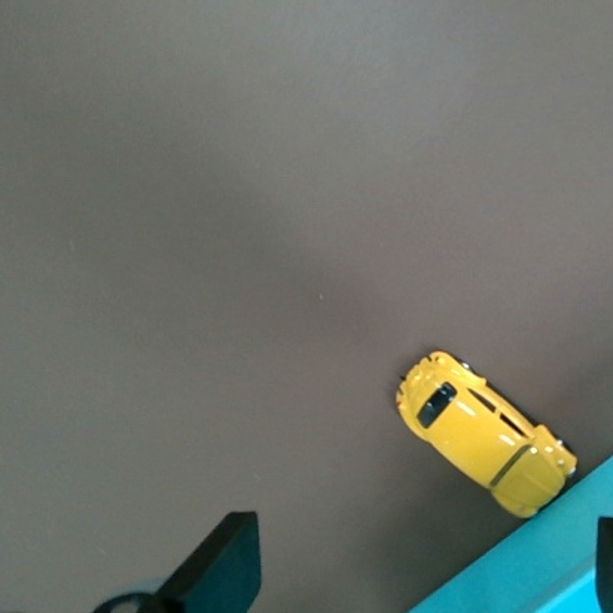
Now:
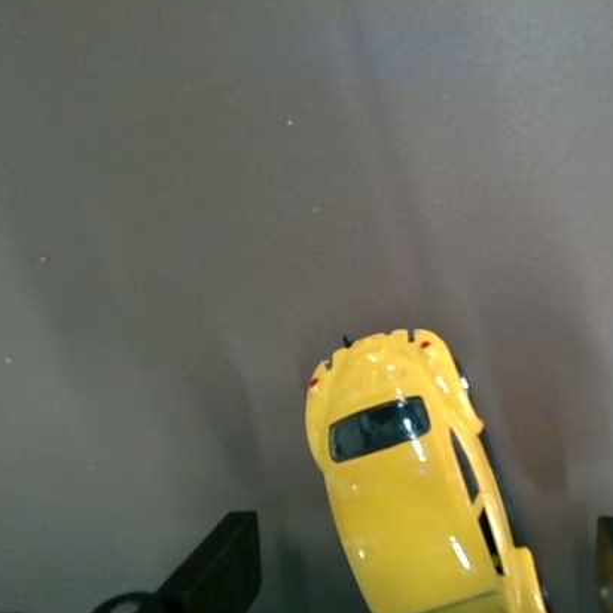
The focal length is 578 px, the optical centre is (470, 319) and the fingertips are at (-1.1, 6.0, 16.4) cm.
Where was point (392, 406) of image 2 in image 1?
[437, 392]
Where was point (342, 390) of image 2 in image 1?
[413, 399]
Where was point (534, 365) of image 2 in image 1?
[495, 338]
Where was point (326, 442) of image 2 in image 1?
[419, 424]
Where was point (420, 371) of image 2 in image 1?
[441, 371]
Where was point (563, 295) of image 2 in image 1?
[488, 299]
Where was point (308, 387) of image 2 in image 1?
[397, 406]
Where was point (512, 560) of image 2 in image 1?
[534, 432]
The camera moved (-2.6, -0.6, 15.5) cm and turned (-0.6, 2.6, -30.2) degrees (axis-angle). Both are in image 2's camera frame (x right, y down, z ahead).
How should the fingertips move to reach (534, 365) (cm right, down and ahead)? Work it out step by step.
Same point in image 1: (495, 338)
Lens distortion: small
Corrected for the turn = (495, 338) rotated by (0.6, -2.6, 30.2) degrees = (459, 335)
Shift in x = 459 − 534 = -75 px
Pixels from centre = 459 − 470 = -11 px
Depth = (focal length × move right − pixels from centre × move ahead) / shift = (578 × (-2.6) − (-11) × 15.5) / (-75) = (-1502.8 − (-170.5)) / (-75) = -1332.3 / (-75) = 17.8 cm
Right of the camera = (x − centre x) × depth / focal length = (534 − 470) × 17.8 / 578 = 2.0 cm
Down from the camera = (y − centre y) × depth / focal length = (365 − 319) × 17.8 / 578 = 1.4 cm
Offset = (right, down, depth) − fingertips = (2.0, 1.4, 17.8) − (-1.1, 6.0, 16.4) = (3.1, -4.6, 1.4) cm
If I closed now, would that point be between the fingertips? no
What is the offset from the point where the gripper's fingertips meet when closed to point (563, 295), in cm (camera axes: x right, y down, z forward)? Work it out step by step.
Same point in image 1: (488, 299)
Lens distortion: small
Corrected for the turn = (488, 299) rotated by (0.6, -2.6, 30.2) degrees = (472, 298)
Shift in x = 472 − 563 = -91 px
Pixels from centre = 472 − 470 = 2 px
Depth = (focal length × move right − pixels from centre × move ahead) / shift = (578 × (-2.6) − 2 × 15.5) / (-91) = (-1502.8 − 31) / (-91) = -1533.8 / (-91) = 16.9 cm
Right of the camera = (x − centre x) × depth / focal length = (563 − 470) × 16.9 / 578 = 2.7 cm
Down from the camera = (y − centre y) × depth / focal length = (295 − 319) × 16.9 / 578 = -0.7 cm
Offset = (right, down, depth) − fingertips = (2.7, -0.7, 16.9) − (-1.1, 6.0, 16.4) = (3.8, -6.7, 0.5) cm
If I closed now, would that point be between the fingertips? no
